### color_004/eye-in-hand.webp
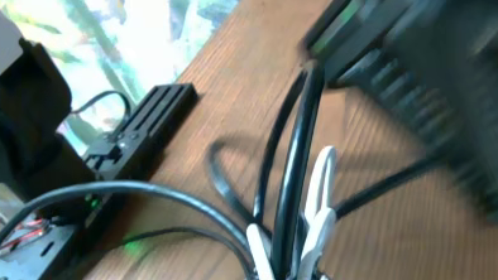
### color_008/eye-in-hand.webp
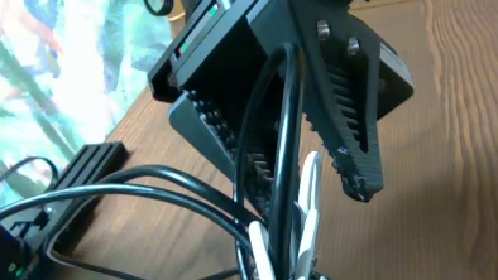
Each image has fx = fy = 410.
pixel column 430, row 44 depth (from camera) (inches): 21.8
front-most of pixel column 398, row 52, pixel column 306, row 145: pixel column 306, row 145
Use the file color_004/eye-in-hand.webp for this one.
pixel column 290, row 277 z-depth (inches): 3.5
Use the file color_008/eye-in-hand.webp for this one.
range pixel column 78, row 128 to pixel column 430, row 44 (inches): 35.1
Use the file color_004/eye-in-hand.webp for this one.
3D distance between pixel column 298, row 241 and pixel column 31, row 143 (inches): 11.3
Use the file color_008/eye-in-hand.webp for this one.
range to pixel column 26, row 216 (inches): 17.4
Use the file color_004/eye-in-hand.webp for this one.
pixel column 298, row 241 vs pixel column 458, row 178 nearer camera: pixel column 298, row 241
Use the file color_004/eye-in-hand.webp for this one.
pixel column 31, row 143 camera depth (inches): 12.7
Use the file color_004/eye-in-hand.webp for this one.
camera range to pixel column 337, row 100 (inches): 17.4
